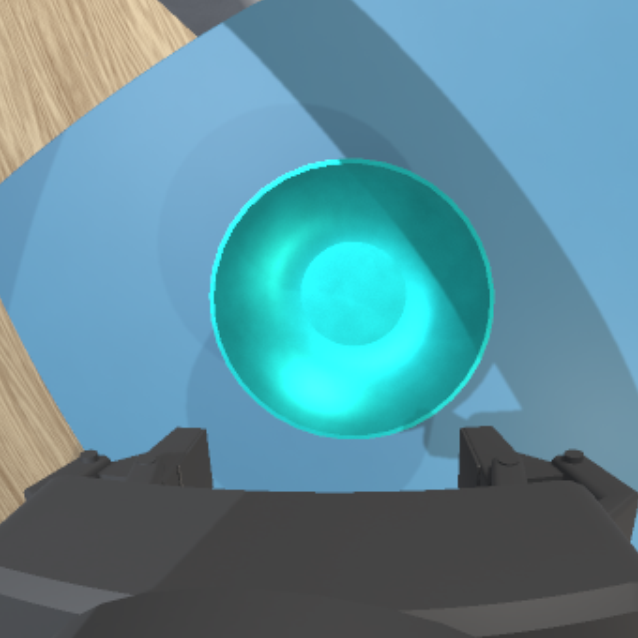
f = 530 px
the bowl @ (351,299) depth value: 372 millimeters
point (293,64) depth value: 347 millimeters
point (378,293) range from camera: 369 millimeters
more remote of point (51,81) and point (443,34): point (51,81)
true distance point (113,117) to the bowl @ (351,299): 229 millimeters
